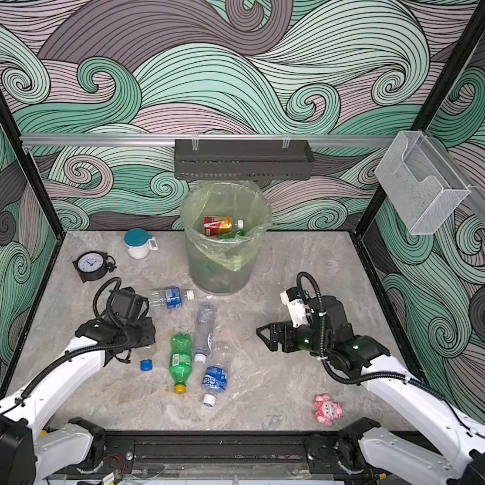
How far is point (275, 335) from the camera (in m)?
0.724
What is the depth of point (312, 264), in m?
1.137
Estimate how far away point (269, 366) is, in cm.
89.7
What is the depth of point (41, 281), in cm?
113.8
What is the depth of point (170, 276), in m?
1.101
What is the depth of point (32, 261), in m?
1.092
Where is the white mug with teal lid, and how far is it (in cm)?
(139, 243), 110.2 cm
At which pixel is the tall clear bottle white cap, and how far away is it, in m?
(208, 316), 0.983 m
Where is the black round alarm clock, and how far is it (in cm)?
(91, 265), 109.3 cm
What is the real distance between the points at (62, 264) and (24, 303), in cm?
18.2
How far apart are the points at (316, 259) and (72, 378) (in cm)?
92.4
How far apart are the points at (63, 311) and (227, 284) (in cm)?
53.2
